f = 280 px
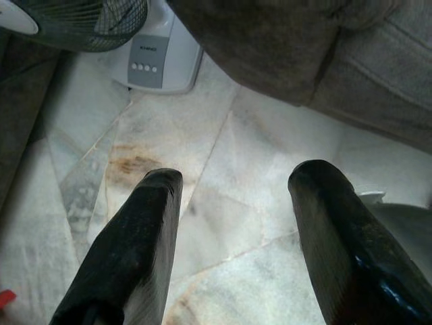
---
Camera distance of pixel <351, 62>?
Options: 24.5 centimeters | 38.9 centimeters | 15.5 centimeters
24.5 centimeters
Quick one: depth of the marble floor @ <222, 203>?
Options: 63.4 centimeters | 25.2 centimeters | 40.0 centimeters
63.4 centimeters
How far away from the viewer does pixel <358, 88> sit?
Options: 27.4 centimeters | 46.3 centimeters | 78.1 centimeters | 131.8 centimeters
27.4 centimeters
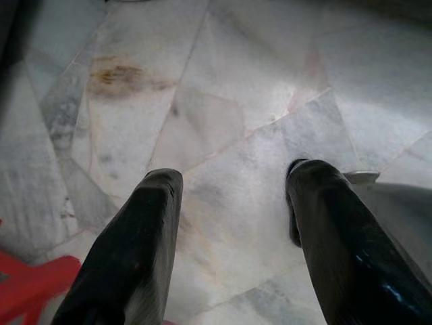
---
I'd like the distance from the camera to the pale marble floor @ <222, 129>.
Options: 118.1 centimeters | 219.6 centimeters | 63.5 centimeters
63.5 centimeters
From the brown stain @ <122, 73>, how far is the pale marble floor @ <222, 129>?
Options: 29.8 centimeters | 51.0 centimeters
29.8 centimeters
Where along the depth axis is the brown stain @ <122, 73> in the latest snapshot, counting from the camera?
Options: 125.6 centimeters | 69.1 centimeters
69.1 centimeters
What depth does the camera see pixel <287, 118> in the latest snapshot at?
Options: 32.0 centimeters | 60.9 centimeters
60.9 centimeters
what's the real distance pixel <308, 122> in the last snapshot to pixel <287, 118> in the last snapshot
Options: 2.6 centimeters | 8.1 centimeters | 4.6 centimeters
4.6 centimeters
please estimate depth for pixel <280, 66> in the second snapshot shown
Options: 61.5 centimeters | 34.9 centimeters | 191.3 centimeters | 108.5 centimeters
61.5 centimeters
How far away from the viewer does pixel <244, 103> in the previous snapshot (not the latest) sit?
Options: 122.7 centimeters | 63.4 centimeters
63.4 centimeters
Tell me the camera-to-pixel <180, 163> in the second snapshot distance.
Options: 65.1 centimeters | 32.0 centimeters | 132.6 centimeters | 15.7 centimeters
65.1 centimeters
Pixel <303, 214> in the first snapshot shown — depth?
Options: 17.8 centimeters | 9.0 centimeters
9.0 centimeters
